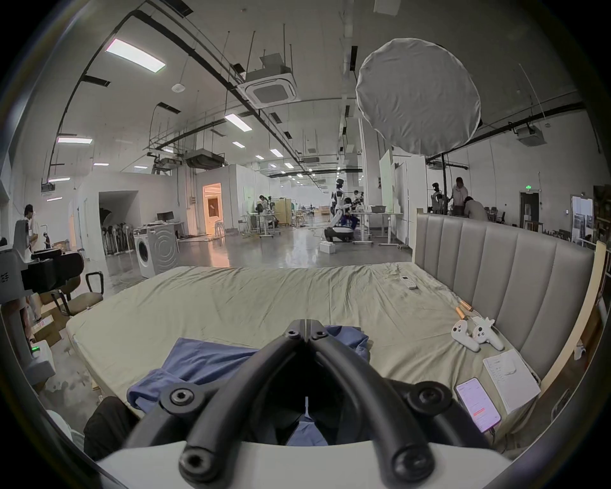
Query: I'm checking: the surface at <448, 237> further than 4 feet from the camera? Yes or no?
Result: no
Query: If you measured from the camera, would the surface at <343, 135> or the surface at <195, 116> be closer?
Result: the surface at <195, 116>
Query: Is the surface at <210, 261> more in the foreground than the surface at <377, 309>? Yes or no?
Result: no
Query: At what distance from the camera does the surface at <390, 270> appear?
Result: about 3.5 feet
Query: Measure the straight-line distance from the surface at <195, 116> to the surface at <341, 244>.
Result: about 24.2 feet
